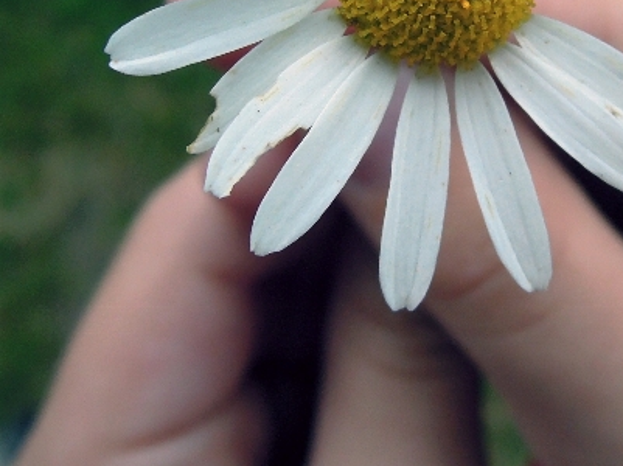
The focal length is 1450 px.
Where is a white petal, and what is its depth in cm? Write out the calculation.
Location: (417, 193)
Opposite edges: (398, 308), (432, 75)
Apparent size = √((432 − 398)² + (308 − 75)²) = 235 px
Physical size ≈ 1.6 cm
Depth = focal length × physical size ÷ apparent size = 1450 × 1.6 ÷ 235 = 9.9 cm
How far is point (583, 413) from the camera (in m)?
0.11
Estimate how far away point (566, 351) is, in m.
0.11
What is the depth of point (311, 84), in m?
0.10
